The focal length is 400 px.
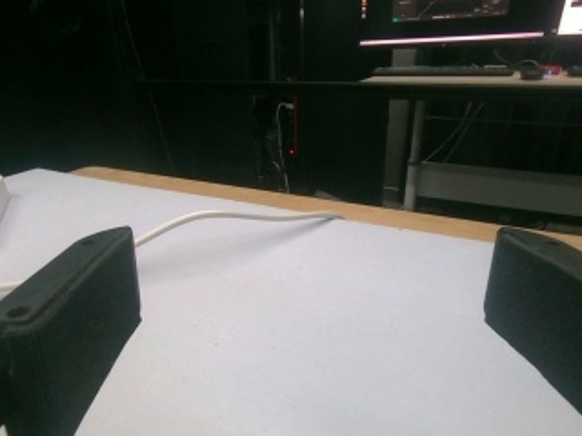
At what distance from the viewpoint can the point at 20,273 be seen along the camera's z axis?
328mm

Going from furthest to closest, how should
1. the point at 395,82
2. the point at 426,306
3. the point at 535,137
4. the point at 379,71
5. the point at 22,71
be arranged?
the point at 535,137
the point at 379,71
the point at 395,82
the point at 22,71
the point at 426,306

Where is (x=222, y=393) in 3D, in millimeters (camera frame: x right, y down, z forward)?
(-37, 95, 212)

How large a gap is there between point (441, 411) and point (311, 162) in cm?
188.2

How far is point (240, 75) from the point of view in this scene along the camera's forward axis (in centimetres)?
156.5

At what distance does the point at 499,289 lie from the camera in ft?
0.306

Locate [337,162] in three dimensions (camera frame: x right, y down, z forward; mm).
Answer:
(221, -268, 1934)

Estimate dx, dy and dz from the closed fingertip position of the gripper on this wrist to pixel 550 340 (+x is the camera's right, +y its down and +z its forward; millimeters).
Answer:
(48, 17, -33)

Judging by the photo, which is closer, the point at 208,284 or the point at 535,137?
the point at 208,284

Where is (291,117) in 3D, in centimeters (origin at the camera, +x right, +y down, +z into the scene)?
(0.2, -51.6, 202.7)

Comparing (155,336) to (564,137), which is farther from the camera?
(564,137)

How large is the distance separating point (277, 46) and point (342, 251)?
1.490m

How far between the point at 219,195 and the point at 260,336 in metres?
0.358

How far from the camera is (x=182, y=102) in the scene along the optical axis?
1562 mm

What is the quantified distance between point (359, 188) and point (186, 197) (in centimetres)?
146.2

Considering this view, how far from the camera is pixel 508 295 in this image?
0.295 ft

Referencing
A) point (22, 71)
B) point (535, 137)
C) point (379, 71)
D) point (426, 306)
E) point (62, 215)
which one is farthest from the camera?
point (535, 137)

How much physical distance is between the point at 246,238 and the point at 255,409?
203 mm

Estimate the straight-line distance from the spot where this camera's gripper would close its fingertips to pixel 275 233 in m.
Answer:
0.289

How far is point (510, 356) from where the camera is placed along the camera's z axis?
0.242 m

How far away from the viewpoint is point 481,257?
359mm

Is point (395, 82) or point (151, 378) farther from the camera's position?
point (395, 82)

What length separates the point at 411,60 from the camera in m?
1.637

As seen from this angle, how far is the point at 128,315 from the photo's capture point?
0.085 meters

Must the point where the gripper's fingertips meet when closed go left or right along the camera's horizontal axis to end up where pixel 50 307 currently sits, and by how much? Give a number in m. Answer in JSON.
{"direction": "left", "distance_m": 0.039}

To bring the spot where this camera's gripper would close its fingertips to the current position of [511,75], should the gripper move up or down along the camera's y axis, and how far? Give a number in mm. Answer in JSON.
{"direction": "up", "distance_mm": 457}

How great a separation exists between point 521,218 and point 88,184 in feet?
6.001
